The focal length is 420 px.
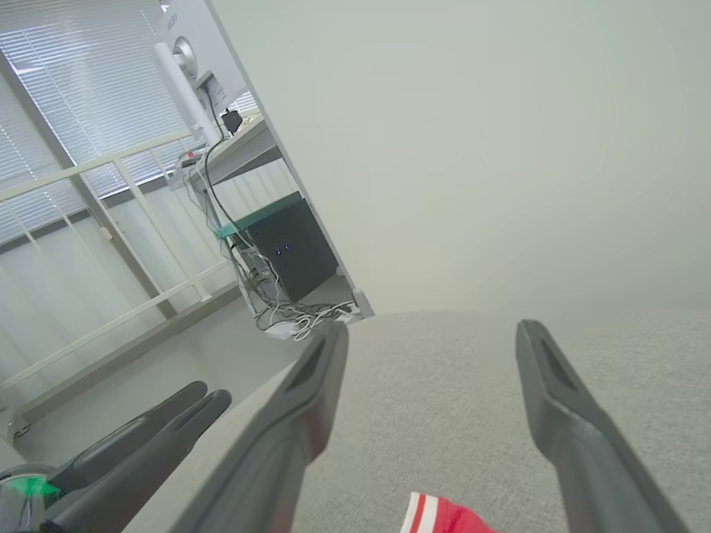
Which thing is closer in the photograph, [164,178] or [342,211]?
[342,211]

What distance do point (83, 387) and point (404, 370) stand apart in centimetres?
259.8

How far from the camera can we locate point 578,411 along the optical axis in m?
0.072

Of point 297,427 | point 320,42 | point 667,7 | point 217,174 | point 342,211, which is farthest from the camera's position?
point 217,174

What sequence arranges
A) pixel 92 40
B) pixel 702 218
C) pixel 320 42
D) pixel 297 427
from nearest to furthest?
pixel 297 427
pixel 702 218
pixel 320 42
pixel 92 40

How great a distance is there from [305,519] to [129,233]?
104.92 inches

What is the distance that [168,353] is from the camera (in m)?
2.449

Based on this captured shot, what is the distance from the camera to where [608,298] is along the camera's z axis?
654mm

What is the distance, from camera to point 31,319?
7.854 feet

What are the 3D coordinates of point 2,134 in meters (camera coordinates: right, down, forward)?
(-1.719, -0.644, 2.310)

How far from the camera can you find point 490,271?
0.824 metres

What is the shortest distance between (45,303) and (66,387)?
1.518 feet

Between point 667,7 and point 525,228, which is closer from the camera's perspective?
point 667,7

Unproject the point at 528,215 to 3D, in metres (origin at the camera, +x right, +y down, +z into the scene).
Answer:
(0.302, -0.092, 0.704)

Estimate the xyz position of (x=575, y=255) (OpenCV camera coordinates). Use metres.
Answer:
(0.374, -0.021, 0.667)

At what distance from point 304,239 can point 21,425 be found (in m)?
1.666

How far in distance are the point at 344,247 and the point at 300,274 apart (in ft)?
3.836

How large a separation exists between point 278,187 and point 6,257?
138.1 cm

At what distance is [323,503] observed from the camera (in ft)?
0.969

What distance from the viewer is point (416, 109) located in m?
0.785

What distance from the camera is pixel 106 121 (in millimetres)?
2519

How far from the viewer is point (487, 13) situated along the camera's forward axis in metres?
0.610

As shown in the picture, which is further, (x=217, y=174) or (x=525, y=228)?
(x=217, y=174)
